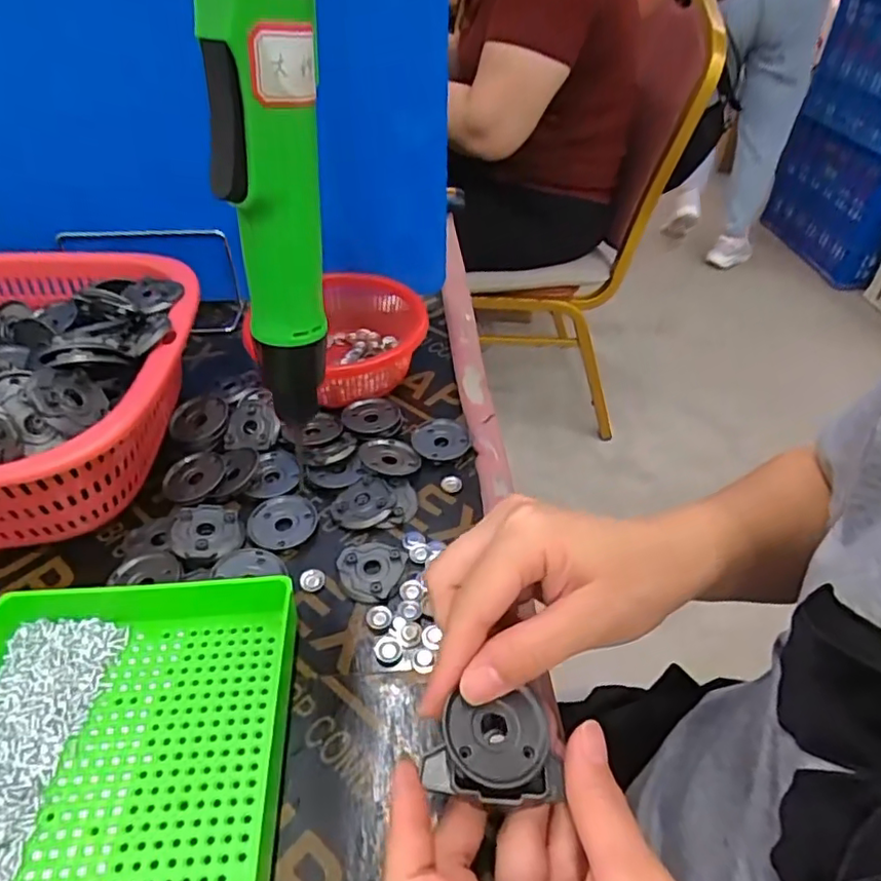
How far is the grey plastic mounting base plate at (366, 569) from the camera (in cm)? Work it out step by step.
Opposite edges: (335, 566), (405, 566)
Actual span: about 4.2 cm
Span in pixels = 405 - 335 = 70 px
Focal length: about 610 px
Depth = focal length * actual span / span in pixels = 610 * 4.2 / 70 = 36.6 cm
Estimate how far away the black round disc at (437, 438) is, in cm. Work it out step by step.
Opposite edges: (410, 442), (471, 442)
Actual span: about 4.5 cm
Span in pixels = 471 - 410 = 61 px
Depth = focal length * actual span / span in pixels = 610 * 4.5 / 61 = 45.0 cm
